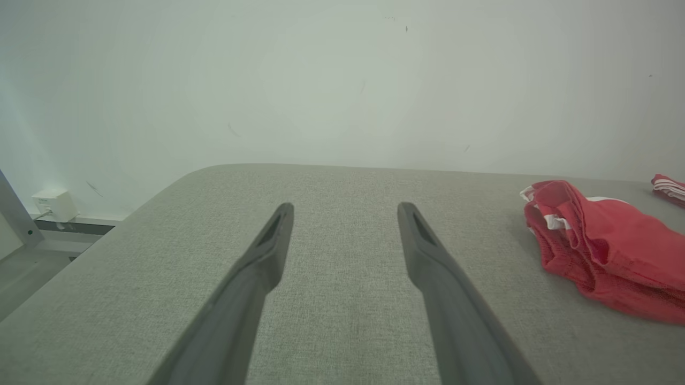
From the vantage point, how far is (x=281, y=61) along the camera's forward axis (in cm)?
57.2

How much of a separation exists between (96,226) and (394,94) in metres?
0.984

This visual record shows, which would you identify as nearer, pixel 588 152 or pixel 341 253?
pixel 341 253

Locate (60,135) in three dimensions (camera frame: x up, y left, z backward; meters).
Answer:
(0.186, 0.777, -0.664)

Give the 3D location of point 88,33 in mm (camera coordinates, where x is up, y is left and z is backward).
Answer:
(390, 585, -550)

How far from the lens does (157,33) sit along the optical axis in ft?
1.807

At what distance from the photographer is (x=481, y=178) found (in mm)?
454

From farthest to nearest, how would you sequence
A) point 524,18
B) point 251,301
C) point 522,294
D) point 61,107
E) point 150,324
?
point 61,107, point 524,18, point 522,294, point 150,324, point 251,301

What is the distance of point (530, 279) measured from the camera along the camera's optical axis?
24.8 centimetres

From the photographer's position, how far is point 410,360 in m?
0.189

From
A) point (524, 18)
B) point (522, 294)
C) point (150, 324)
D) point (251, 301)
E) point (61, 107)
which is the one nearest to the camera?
point (251, 301)

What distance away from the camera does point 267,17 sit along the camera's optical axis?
1.753ft

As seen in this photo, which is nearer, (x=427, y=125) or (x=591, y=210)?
(x=591, y=210)

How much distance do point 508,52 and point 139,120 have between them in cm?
89.0

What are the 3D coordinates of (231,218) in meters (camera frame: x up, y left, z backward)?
(-0.020, 0.145, -0.335)

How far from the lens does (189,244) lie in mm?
293

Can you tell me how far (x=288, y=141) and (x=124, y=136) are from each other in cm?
43.9

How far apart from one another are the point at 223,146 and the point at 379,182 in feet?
1.496

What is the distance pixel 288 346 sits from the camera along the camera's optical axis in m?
0.197

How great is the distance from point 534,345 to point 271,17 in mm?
680

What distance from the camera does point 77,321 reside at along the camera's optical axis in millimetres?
210

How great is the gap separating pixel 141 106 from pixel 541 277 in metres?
0.856
